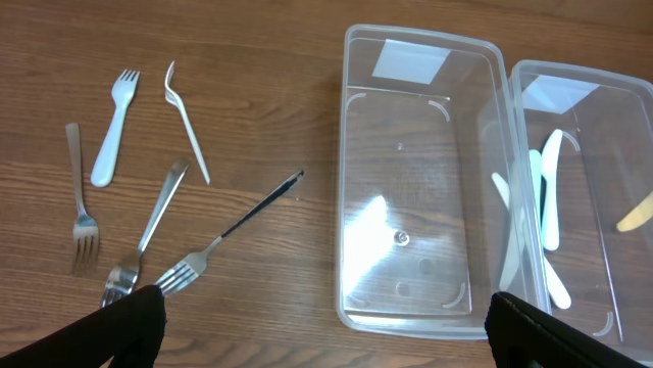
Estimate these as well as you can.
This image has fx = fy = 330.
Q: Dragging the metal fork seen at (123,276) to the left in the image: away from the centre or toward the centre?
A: away from the centre
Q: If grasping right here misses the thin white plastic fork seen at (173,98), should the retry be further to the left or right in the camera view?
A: left
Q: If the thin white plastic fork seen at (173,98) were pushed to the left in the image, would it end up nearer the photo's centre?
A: no
